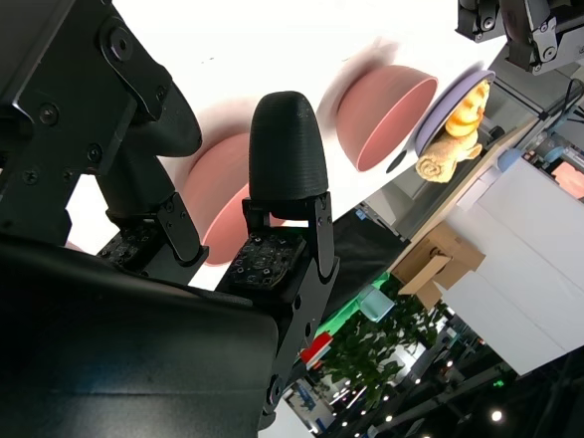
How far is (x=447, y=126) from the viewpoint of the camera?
71.4 cm

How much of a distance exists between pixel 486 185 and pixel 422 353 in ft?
9.432

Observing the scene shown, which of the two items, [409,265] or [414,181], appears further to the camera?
[409,265]

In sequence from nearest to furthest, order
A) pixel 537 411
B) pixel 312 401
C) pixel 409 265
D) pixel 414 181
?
pixel 414 181 → pixel 409 265 → pixel 537 411 → pixel 312 401

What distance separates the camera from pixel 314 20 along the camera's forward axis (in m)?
0.284

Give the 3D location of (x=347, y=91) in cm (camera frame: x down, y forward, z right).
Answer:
(-13.1, 40.4, 5.7)

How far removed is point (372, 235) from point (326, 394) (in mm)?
3415

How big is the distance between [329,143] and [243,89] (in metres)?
0.206

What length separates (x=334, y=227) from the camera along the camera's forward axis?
1152 millimetres

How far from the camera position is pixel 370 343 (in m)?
3.908

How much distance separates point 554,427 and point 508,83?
2679 millimetres

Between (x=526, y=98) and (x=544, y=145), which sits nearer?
(x=526, y=98)

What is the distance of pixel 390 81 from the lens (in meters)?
0.377

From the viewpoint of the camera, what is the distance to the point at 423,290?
2295mm

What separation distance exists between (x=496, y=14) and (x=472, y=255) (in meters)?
2.063

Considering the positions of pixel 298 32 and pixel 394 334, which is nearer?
pixel 298 32

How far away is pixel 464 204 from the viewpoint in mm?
2050

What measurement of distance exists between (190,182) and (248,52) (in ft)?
0.353

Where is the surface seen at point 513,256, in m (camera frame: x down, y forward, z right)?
(0.194, 2.033, 1.154)

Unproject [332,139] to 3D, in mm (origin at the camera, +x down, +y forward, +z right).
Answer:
(-94, 469, 49)

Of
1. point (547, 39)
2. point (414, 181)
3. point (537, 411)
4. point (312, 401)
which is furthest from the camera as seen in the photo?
point (312, 401)

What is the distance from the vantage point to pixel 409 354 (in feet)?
14.024

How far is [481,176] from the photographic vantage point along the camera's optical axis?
1.976 meters
